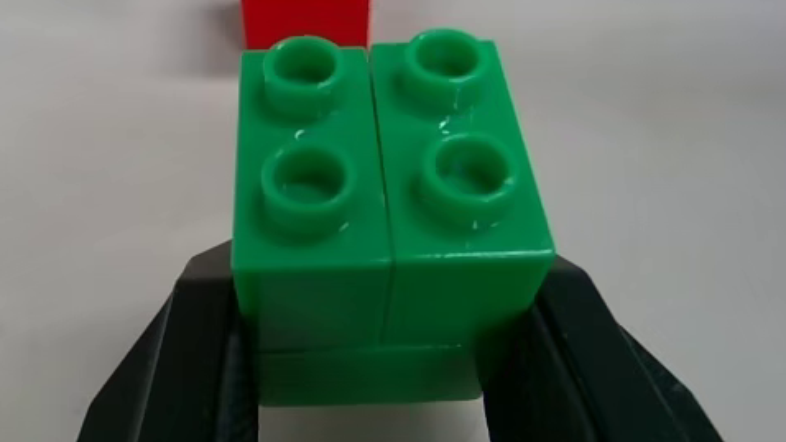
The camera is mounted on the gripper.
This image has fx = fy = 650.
To pick up the green cube at (309, 244), how wide is it across? Answer in millimeters. Leave out the unit.

17

What's the camera depth reading for the green cube at (309, 244)? Answer in millimeters. Leave out the unit.

68

Measure longest side of the green cube at (309, 244). Answer in millimeters. Leave out the unit.

39

